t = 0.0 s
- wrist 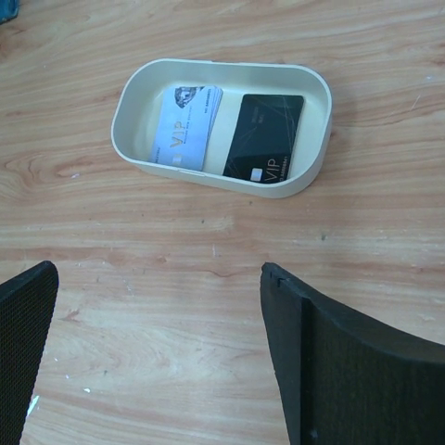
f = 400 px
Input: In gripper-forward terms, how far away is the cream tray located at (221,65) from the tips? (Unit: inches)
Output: 9.6
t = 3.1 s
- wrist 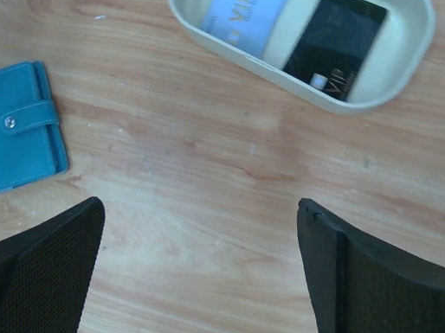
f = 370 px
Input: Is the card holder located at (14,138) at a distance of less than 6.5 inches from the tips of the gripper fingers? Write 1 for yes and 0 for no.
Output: 0
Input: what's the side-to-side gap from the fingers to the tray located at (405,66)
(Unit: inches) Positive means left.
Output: -5.7
